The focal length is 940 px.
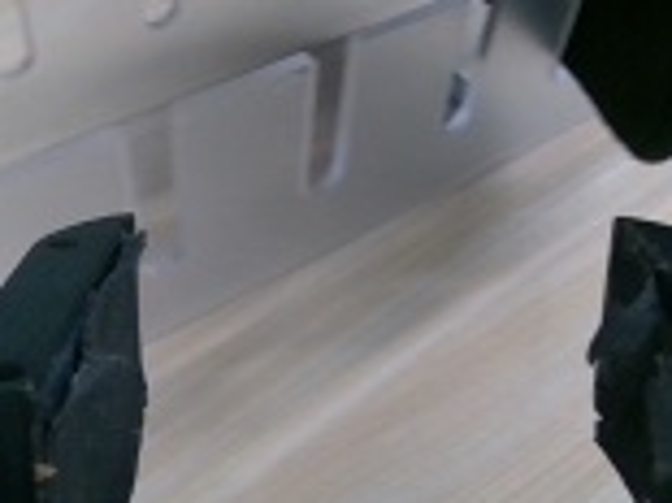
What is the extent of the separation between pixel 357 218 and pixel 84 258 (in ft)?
0.451

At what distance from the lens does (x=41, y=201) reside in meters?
0.150

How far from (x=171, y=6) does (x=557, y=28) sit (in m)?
0.093

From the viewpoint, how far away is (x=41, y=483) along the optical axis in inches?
2.84

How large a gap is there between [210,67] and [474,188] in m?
0.077

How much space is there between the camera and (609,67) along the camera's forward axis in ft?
0.684

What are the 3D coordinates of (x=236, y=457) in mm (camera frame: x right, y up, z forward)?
(-21, -43, 194)

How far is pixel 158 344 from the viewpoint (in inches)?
8.18

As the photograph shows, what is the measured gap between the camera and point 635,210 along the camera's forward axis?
0.257m

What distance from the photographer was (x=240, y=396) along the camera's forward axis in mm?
203

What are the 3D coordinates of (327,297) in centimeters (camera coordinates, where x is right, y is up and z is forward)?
(-0.2, -1.1, 22.3)

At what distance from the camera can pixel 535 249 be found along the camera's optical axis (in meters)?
0.243

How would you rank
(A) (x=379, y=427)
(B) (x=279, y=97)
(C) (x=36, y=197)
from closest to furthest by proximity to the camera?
(C) (x=36, y=197) → (B) (x=279, y=97) → (A) (x=379, y=427)

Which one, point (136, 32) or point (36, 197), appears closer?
point (36, 197)

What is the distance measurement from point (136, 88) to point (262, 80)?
8.0cm

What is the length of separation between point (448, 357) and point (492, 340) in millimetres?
12

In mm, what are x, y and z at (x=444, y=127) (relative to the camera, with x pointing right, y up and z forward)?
(25, 29, 223)

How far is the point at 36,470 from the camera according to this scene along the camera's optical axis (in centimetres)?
7.2

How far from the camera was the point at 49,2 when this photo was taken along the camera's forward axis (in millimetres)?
202

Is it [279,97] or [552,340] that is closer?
[279,97]

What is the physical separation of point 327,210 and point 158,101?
0.062 m

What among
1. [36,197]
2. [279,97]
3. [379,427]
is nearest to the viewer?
[36,197]
